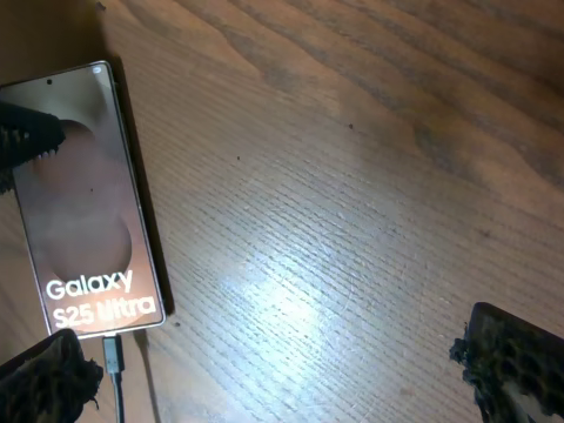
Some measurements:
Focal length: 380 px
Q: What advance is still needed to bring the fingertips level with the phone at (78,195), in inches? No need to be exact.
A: about 6 inches
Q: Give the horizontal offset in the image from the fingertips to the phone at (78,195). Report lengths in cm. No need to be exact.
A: left 11 centimeters
